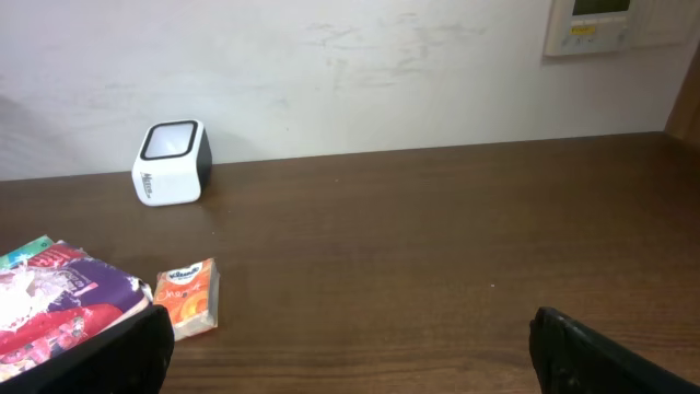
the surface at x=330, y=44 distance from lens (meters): 0.545
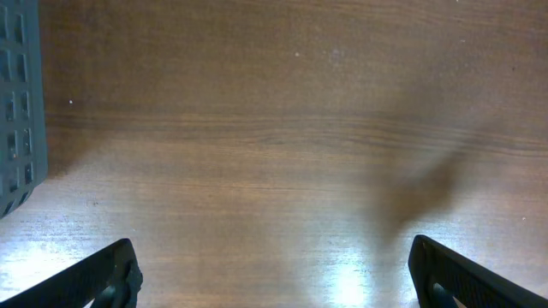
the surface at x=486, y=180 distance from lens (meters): 0.422
